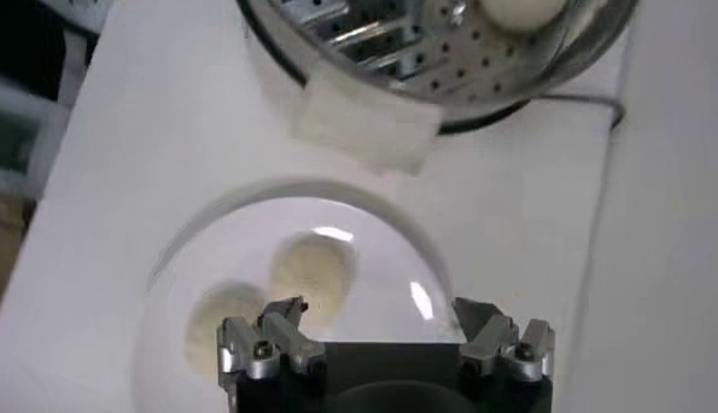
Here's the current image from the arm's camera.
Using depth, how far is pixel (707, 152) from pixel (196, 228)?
Measured in 3D, the distance from pixel (707, 152) to pixel (196, 228) is 20 in.
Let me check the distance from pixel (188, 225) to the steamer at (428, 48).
The steamer at (428, 48) lies at a distance from pixel (188, 225) of about 11 in.
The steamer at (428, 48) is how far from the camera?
The steamer at (428, 48) has a depth from the camera of 12 in.
